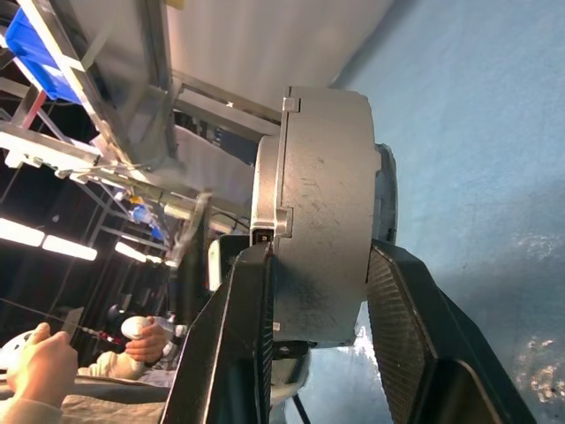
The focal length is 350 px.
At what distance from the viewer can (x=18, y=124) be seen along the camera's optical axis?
928mm

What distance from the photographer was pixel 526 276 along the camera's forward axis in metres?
0.174

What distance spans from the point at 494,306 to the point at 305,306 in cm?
14.4

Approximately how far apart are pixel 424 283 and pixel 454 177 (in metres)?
0.218

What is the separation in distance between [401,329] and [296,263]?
31 mm

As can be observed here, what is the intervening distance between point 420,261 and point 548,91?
0.197m

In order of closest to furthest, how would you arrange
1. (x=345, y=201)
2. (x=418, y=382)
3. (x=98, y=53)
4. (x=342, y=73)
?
(x=418, y=382) < (x=345, y=201) < (x=98, y=53) < (x=342, y=73)

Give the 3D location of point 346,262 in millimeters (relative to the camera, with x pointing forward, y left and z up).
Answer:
(92, -18, -13)

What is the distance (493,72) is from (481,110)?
3.2 centimetres

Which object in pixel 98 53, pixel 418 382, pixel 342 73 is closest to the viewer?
pixel 418 382

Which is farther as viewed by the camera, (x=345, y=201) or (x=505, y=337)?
(x=505, y=337)

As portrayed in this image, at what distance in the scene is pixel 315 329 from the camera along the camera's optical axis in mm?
100

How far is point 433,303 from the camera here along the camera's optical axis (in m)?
0.068

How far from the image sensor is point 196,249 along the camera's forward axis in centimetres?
15.6

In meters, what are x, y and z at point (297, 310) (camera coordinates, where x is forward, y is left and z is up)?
(0.097, -0.005, -0.027)

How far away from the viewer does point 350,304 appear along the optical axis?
96 millimetres

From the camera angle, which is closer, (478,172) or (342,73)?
(478,172)

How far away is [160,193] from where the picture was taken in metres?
1.101

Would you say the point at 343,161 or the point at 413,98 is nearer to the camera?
the point at 343,161

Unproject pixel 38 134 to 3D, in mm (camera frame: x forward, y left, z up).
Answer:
(938, 653, 213)

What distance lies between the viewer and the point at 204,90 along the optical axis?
1.068 metres

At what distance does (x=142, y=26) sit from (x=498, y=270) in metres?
0.790

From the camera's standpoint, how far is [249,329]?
2.54 inches
